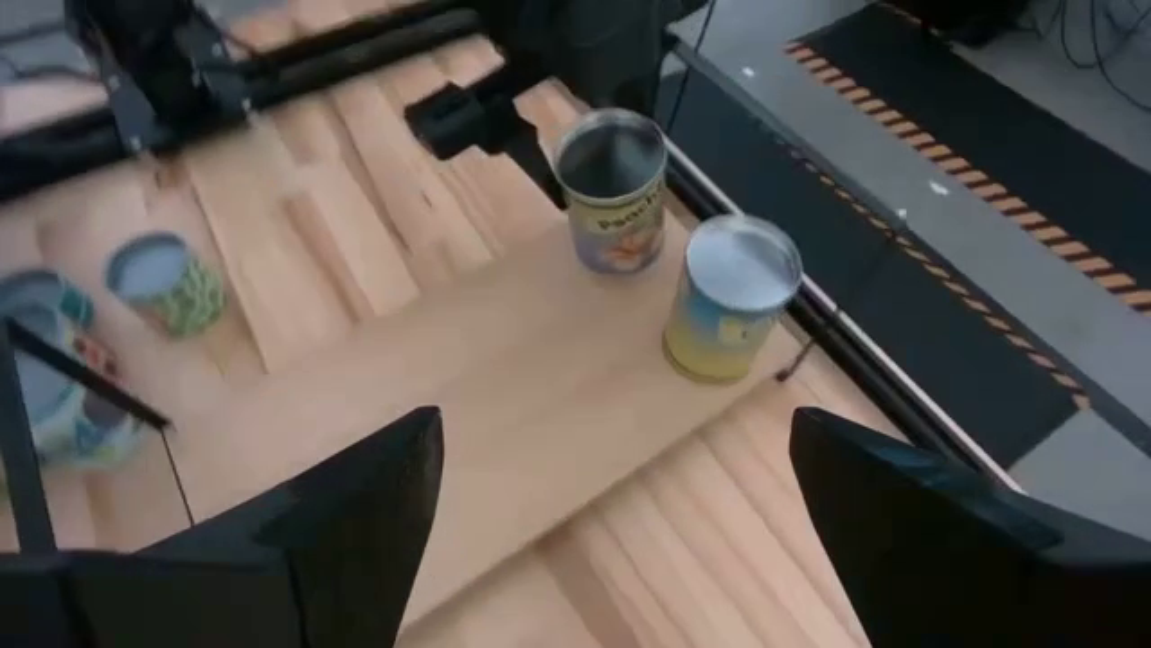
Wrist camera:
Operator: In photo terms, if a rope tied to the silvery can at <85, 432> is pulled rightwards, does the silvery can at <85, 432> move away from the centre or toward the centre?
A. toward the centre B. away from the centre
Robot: A.
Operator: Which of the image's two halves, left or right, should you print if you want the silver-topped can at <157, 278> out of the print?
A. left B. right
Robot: B.
